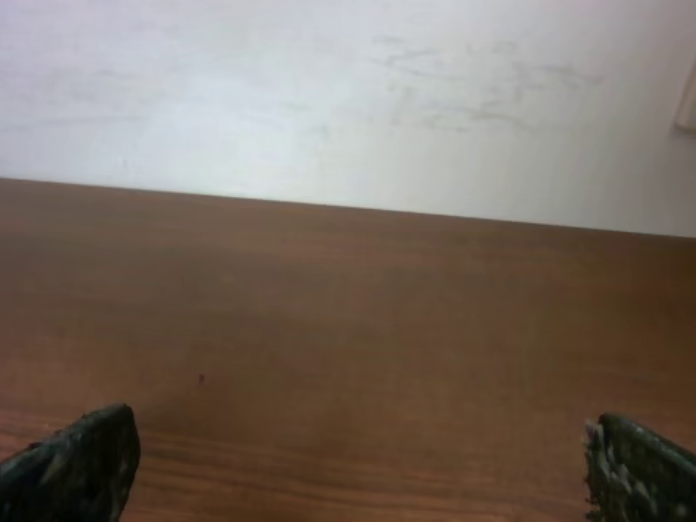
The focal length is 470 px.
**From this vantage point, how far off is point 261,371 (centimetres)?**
It's 35.4 cm away.

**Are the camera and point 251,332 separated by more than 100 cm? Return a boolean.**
false

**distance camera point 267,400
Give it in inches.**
It's 13.0 in away.

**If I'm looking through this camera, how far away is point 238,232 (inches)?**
Approximately 21.8 in.

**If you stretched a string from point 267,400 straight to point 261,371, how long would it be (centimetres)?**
3.0 cm or so.

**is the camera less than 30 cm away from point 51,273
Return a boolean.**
false

